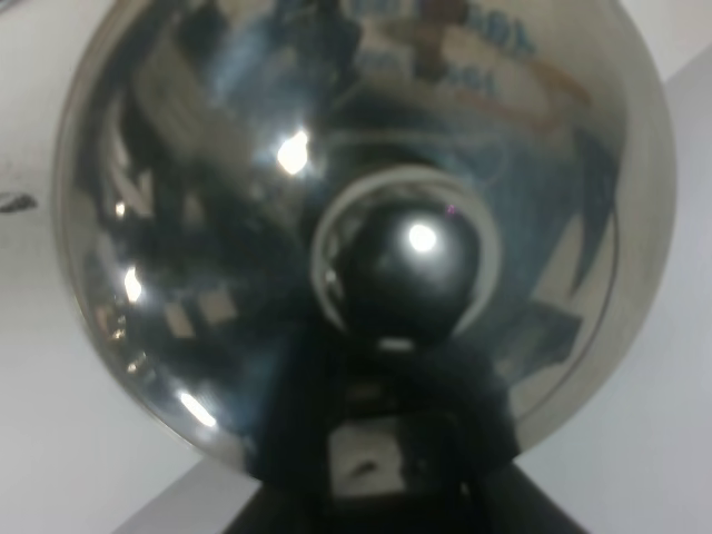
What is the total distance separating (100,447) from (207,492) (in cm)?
12.7

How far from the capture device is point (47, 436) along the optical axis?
0.316 meters

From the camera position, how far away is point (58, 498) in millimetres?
369

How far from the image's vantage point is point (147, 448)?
370 millimetres

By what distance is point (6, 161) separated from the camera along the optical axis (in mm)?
196

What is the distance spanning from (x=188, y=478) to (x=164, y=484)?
41mm

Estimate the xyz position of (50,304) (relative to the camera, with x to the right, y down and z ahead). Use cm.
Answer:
(-11.2, 1.3, 24.9)

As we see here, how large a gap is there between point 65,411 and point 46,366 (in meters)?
0.039

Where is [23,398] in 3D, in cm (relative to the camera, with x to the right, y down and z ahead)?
(-14.0, 5.5, 28.6)

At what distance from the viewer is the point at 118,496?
39.9 centimetres

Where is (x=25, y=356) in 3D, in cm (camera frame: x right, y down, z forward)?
(-12.9, 3.4, 26.6)

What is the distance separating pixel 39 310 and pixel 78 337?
0.083 feet

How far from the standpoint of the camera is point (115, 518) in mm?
423

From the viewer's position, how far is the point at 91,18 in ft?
0.576

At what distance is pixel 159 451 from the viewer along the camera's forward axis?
1.240ft

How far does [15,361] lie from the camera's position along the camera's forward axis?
0.265 m

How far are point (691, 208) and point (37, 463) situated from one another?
0.340m
